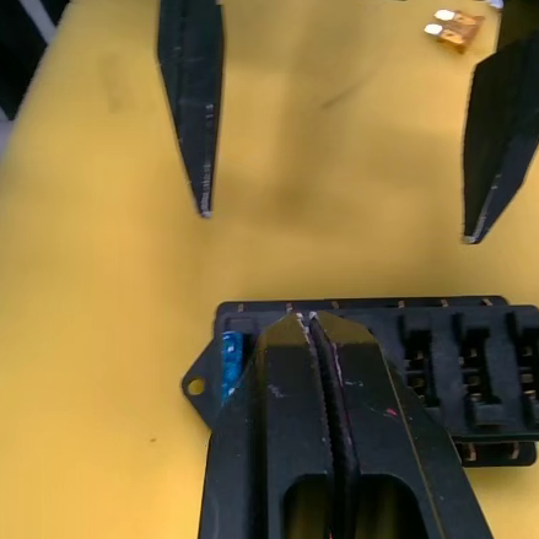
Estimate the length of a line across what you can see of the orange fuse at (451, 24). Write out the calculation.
Physical size: about 1.9 cm
Opposite edges: (433, 15), (474, 35)
Apparent size = sqrt((474 - 433)^2 + (35 - 15)^2) = 46 px
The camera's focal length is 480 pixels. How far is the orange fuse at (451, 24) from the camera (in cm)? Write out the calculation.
Distance from the camera = focal length * physical size / apparent size = 480 * 1.9 / 46 = 19.8 cm
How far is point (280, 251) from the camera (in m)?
0.164
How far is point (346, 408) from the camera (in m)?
0.066
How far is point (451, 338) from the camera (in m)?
0.128
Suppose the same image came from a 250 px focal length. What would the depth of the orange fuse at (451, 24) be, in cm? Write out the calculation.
Distance from the camera = focal length * physical size / apparent size = 250 * 1.9 / 46 = 10.3 cm
